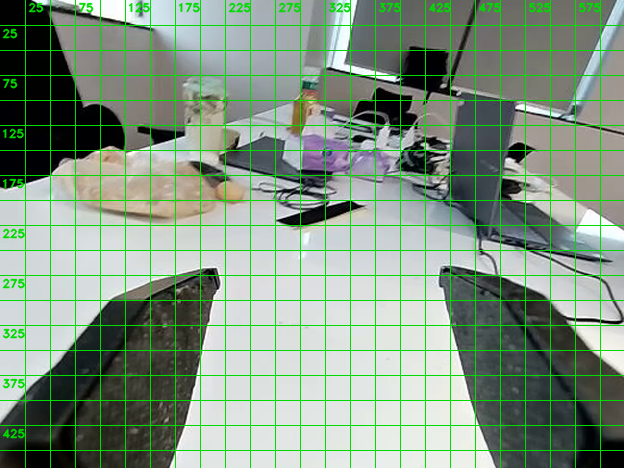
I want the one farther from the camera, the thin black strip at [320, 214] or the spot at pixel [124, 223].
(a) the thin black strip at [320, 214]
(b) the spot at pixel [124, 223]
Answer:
a
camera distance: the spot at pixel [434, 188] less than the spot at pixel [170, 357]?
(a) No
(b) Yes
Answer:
a
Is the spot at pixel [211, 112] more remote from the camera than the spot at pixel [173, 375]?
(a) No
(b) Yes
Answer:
b
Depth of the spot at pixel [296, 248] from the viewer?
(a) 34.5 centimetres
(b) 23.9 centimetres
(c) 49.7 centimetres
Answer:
c
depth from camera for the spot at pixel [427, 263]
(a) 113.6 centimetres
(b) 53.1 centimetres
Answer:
b
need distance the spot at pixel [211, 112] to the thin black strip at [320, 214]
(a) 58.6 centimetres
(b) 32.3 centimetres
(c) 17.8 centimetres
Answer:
b
